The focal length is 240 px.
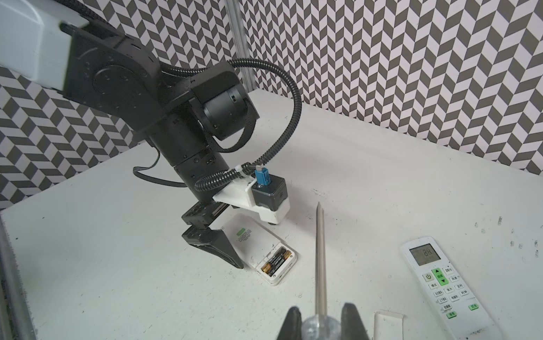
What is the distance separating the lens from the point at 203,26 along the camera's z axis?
2.585 ft

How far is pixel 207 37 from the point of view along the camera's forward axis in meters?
0.81

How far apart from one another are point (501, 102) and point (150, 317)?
66.2cm

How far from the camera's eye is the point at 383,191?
0.43 m

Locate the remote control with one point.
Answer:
(260, 249)

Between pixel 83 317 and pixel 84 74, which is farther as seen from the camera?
pixel 83 317

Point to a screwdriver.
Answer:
(319, 258)

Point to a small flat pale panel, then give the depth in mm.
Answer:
[389,338], 244 mm

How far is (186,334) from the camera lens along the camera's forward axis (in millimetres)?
306

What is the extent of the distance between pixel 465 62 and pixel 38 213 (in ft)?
2.91

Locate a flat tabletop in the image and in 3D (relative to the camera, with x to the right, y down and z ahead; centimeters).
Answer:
(118, 313), at (-20.6, 18.6, 35.1)

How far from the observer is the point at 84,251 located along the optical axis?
45.2cm

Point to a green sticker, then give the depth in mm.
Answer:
(244, 234), 404 mm

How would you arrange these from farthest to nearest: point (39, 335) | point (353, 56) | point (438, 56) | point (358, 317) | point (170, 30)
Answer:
point (170, 30)
point (353, 56)
point (438, 56)
point (39, 335)
point (358, 317)

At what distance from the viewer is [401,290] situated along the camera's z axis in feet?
0.92

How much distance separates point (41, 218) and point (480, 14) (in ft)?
2.92

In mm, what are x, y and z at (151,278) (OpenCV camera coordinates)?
(-176, 156, 381)

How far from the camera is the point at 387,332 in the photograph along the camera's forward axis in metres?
0.25

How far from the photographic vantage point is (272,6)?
27.43 inches

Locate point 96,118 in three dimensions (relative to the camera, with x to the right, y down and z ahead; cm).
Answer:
(-43.5, -11.9, 69.6)

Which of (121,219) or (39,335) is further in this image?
(121,219)

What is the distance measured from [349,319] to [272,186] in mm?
205
